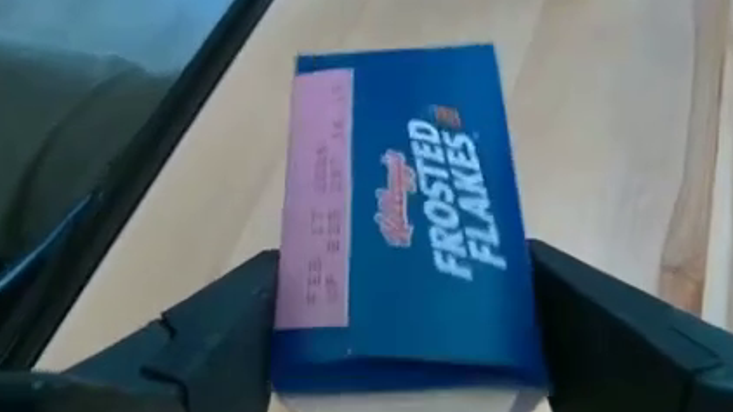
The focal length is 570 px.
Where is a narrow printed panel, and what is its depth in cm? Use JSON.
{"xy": [318, 202], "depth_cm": 9.9}
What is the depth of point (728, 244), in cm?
21.1
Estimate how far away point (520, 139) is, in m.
0.25
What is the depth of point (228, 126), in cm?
26.9
